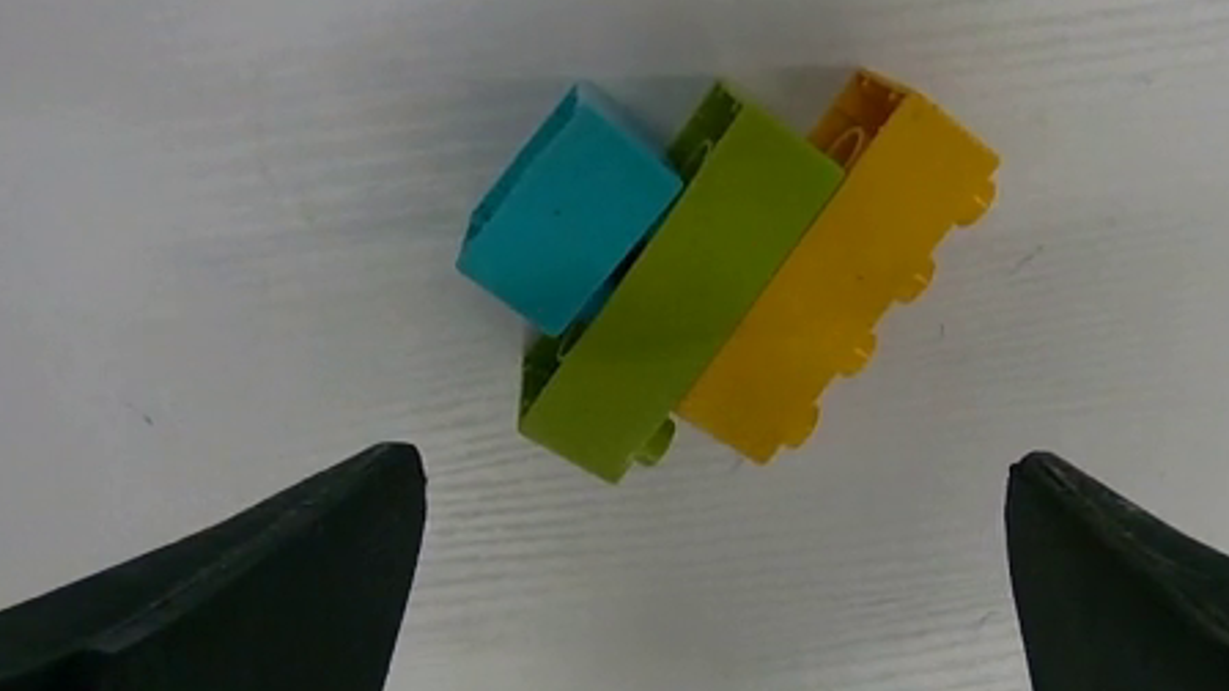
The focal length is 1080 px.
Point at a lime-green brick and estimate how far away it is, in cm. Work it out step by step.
Position in the image: (607, 382)
Edges: (560, 454), (781, 124)
Apparent size = √((781 - 560)² + (454 - 124)²) = 397 px
Actual size ≈ 6.3 cm
Depth = focal length × actual size / apparent size = 1080 × 6.3 / 397 = 17.1 cm
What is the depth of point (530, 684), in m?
0.224
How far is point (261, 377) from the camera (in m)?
0.191
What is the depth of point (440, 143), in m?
0.182
